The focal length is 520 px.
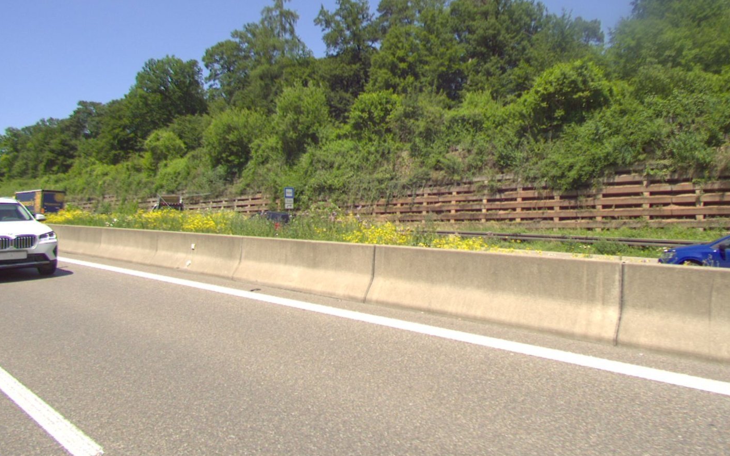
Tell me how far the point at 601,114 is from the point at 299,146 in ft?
90.9

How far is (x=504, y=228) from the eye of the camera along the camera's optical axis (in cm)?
2758

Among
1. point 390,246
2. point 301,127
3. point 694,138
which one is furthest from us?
point 301,127

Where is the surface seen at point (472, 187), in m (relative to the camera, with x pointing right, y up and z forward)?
(6.99, 2.54, 33.33)

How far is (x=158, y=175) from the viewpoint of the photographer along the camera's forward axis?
65.0 m

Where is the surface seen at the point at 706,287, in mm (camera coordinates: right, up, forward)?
(3143, -540, 4672)

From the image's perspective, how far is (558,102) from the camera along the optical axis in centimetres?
3146

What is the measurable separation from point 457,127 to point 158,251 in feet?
87.5

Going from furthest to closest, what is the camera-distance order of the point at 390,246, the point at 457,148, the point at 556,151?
1. the point at 457,148
2. the point at 556,151
3. the point at 390,246

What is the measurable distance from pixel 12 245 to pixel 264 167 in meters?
39.0

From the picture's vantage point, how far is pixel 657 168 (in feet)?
84.4

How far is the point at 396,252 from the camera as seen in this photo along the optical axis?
24.0ft

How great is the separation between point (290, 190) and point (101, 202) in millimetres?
47662

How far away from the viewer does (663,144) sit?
85.2 ft

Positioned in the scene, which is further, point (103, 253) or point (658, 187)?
point (658, 187)

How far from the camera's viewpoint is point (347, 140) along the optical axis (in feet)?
145

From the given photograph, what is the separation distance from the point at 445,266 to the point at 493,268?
27.8 inches

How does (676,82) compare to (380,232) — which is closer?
(380,232)

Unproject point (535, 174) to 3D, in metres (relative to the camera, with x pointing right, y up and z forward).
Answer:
(10.14, 3.11, 30.17)

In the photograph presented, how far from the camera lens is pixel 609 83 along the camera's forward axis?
2798 cm

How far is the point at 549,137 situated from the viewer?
30.5 meters

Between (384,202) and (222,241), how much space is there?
28358 mm

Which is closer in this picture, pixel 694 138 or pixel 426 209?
pixel 694 138
